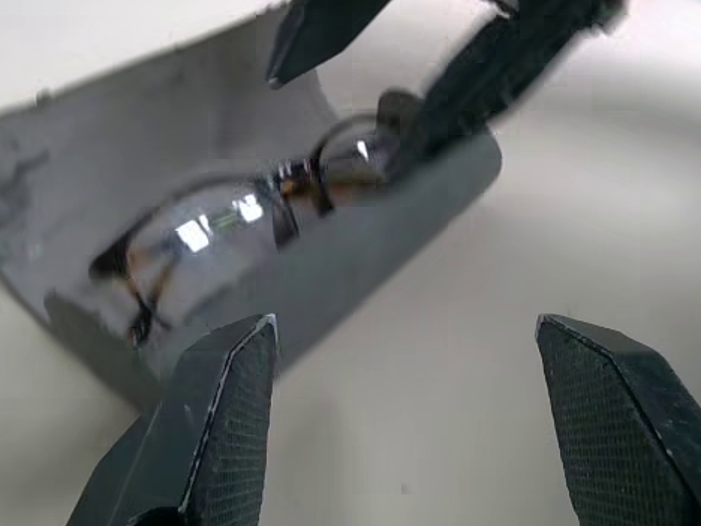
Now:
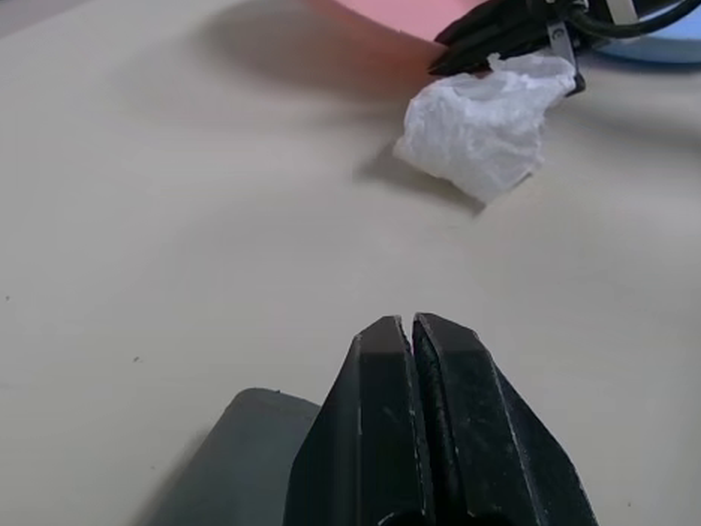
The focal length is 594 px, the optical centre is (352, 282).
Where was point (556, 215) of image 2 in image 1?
[654, 97]
